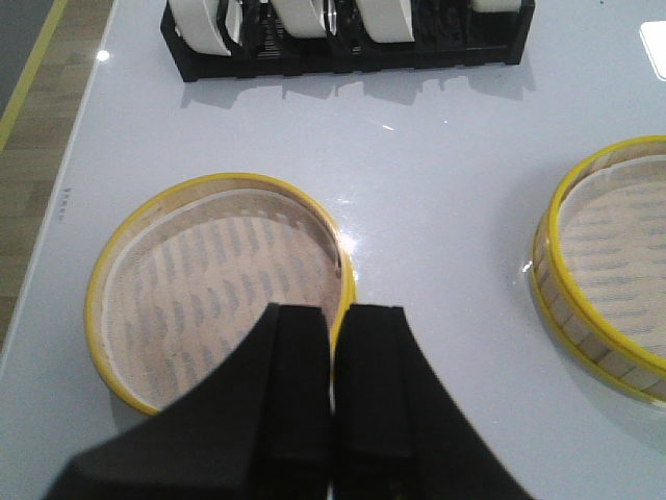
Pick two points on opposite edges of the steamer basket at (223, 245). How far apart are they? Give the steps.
Real size: about 21.6 cm
Edge pixels: (87, 328), (338, 234)
Size in pixels = sqrt((338 - 87)^2 + (328 - 234)^2) = 268 px
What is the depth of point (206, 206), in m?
0.499
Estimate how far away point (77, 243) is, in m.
0.528
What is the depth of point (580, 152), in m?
0.523
